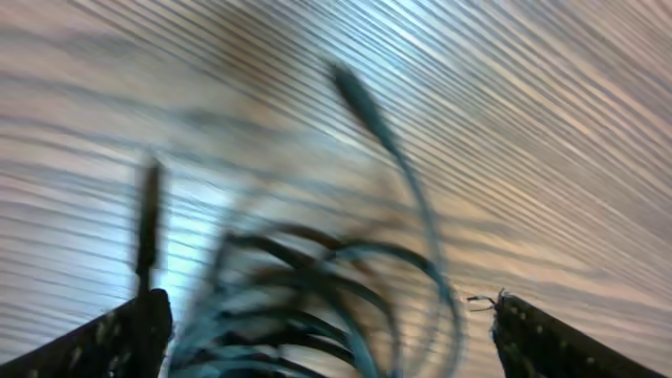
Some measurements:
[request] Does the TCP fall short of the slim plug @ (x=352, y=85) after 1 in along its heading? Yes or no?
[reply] yes
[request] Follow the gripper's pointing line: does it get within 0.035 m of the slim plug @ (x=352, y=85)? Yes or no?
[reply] no
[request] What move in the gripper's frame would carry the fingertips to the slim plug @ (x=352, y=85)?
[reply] right: 0.3 in / up: 2.0 in / forward: 2.7 in
